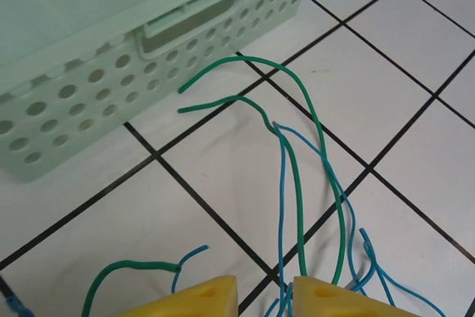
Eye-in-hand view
To face the pale green perforated basket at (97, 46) head-on, the hand should translate 66 millimetres left and 61 millimetres up.
The pale green perforated basket lies ahead of the gripper tips, along the gripper axis, by 66 millimetres.
